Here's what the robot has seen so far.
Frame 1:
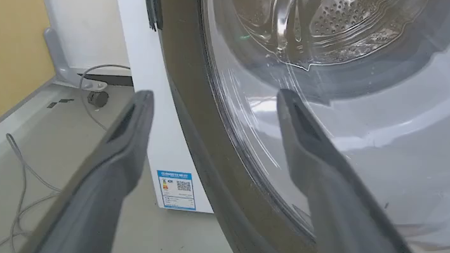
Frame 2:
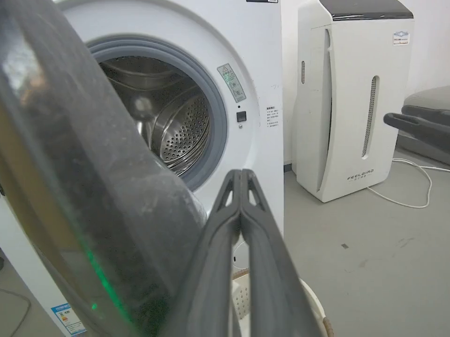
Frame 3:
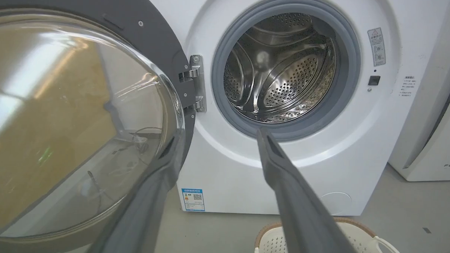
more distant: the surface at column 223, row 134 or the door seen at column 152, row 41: the surface at column 223, row 134
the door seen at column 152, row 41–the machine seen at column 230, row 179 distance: 0.420 metres
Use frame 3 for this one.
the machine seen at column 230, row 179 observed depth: 0.552 metres
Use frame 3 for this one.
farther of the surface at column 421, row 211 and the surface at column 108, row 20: the surface at column 421, row 211
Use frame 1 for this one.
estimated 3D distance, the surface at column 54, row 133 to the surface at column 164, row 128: 0.581 metres
